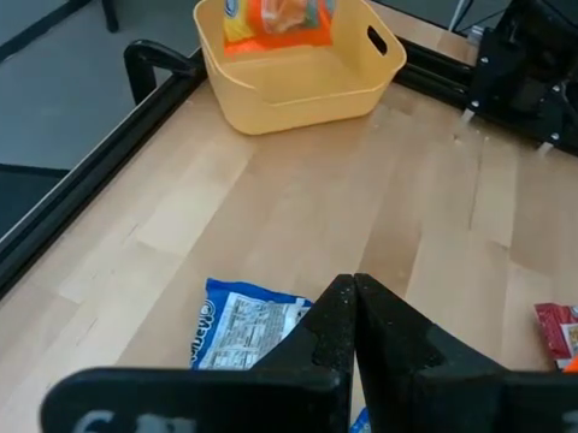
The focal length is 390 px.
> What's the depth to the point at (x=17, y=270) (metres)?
0.309 metres
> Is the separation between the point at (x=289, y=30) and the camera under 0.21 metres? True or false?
false
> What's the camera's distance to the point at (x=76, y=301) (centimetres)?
30.7 centimetres
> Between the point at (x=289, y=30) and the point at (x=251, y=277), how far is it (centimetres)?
31.3 centimetres
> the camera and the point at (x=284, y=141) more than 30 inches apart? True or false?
false
